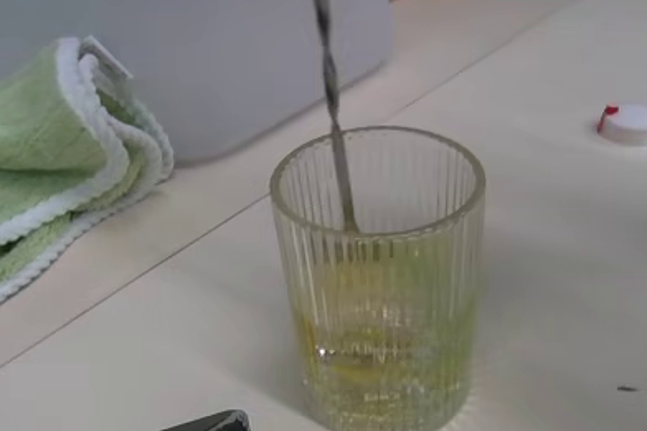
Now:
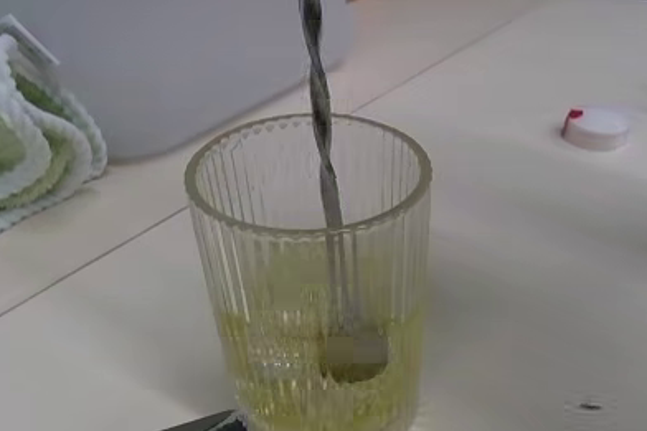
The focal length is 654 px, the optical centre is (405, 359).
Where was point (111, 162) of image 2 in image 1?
[177, 166]
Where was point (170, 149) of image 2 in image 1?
[231, 151]
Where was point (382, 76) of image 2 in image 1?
[424, 77]
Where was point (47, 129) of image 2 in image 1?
[126, 139]
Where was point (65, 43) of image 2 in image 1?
[138, 59]
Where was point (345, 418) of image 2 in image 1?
[406, 399]
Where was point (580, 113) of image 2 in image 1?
[615, 109]
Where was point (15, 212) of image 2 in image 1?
[95, 214]
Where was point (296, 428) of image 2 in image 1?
[362, 408]
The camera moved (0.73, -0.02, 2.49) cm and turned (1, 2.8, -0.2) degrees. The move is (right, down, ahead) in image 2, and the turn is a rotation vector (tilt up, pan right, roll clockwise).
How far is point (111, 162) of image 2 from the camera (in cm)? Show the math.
Match in image 1: (177, 166)
Lens distortion: small
Corrected for the turn = (177, 166) rotated by (-1, -2.8, 0.2) degrees = (142, 174)
Parallax in x = 142 - 111 = 31 px
Pixels from centre = 142 - 405 = -263 px
Depth = (focal length * move right - pixels from centre * move ahead) / parallax = (654 * 0.73 - (-263) * 2.49) / 31 = (477.42 - (-654.87)) / 31 = 1132.29 / 31 = 36.5 cm
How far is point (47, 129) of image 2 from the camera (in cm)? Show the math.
Match in image 1: (126, 139)
Lens distortion: small
Corrected for the turn = (126, 139) rotated by (-1, -2.8, 0.2) degrees = (90, 146)
Parallax in x = 90 - 47 = 43 px
Pixels from centre = 90 - 405 = -315 px
Depth = (focal length * move right - pixels from centre * move ahead) / parallax = (654 * 0.73 - (-315) * 2.49) / 43 = (477.42 - (-784.35)) / 43 = 1261.77 / 43 = 29.3 cm
